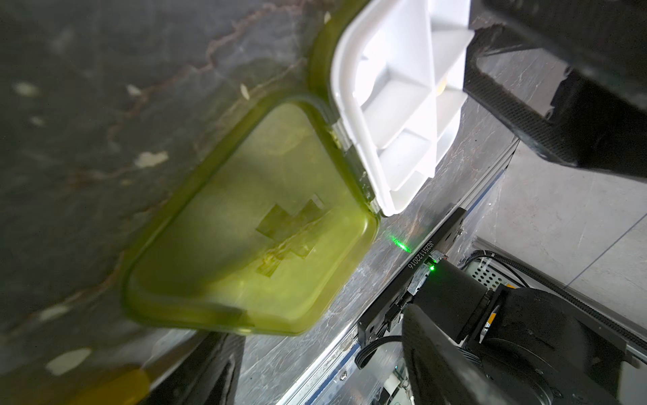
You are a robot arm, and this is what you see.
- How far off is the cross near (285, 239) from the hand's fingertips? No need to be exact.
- 4 centimeters
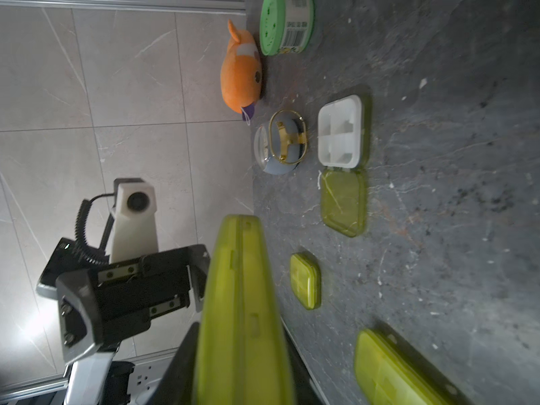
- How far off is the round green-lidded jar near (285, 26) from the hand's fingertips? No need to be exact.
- 33 centimeters
